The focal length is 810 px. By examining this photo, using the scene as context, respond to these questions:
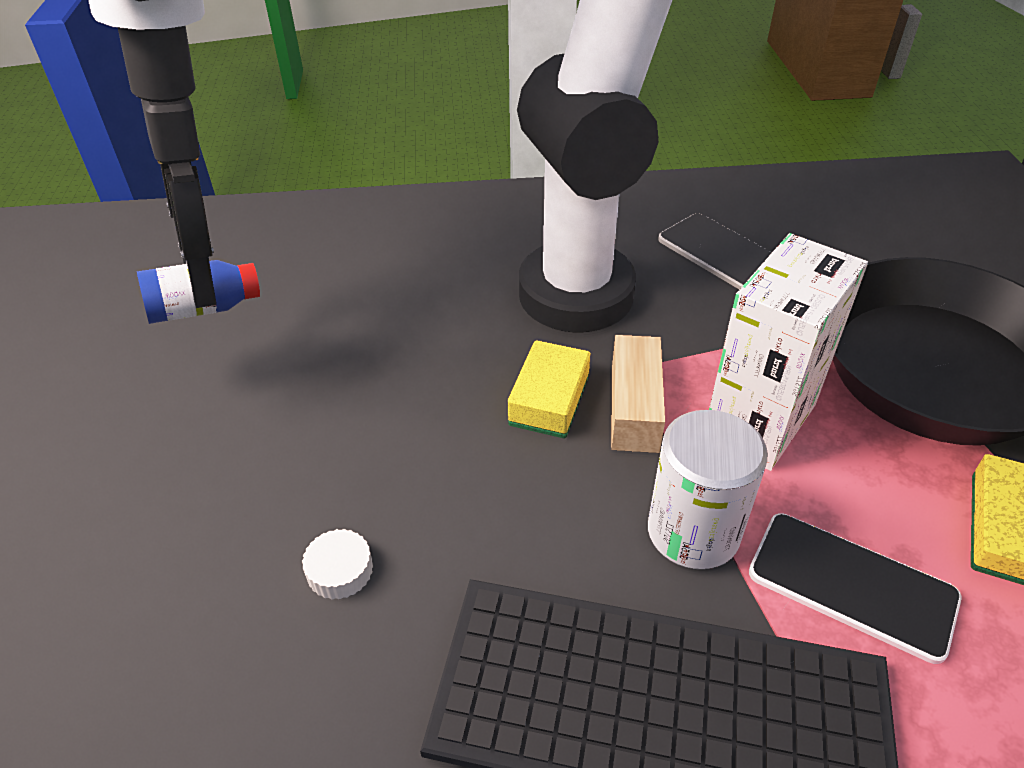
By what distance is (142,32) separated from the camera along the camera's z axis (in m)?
0.547

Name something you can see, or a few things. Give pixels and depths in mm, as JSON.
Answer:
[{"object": "phone", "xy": [715, 248], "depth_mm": 920}]

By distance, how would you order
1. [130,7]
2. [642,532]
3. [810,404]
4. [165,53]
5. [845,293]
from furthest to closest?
1. [810,404]
2. [642,532]
3. [845,293]
4. [165,53]
5. [130,7]

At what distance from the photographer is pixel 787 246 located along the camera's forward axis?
65.4 cm

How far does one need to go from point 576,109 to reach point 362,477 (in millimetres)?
360

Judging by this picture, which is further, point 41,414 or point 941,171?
point 941,171

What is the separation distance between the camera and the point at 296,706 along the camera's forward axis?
0.565 metres

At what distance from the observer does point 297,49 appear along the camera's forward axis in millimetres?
2687

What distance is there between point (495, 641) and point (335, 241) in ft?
1.799

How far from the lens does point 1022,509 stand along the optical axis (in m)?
0.636

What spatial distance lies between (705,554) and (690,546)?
15mm

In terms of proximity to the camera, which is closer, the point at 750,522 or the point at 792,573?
the point at 792,573

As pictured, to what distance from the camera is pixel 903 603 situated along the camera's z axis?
0.604 meters

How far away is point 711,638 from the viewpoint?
1.897 feet

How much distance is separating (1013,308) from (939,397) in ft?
0.472

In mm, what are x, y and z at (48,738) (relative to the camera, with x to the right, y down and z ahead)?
(-314, 240, 552)

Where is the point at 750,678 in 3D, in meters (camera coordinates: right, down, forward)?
(0.163, 0.201, 0.556)

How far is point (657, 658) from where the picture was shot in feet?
1.859
